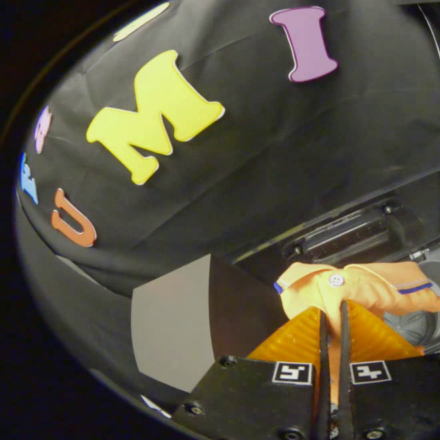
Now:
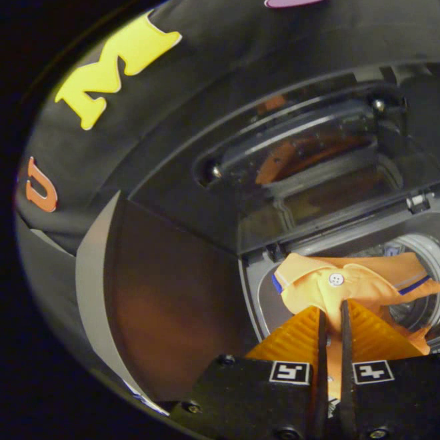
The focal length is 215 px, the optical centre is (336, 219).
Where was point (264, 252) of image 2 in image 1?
hidden
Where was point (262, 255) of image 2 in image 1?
hidden
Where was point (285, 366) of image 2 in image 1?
on the gripper
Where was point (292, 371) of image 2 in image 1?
on the gripper
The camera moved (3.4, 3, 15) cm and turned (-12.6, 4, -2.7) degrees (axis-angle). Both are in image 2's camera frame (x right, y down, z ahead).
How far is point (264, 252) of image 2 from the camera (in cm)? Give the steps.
In image 1: hidden, so can't triangulate
Depth by eye ≈ 31.5 cm
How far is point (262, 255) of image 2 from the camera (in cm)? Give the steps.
In image 1: hidden, so can't triangulate
Depth by eye ≈ 31.5 cm
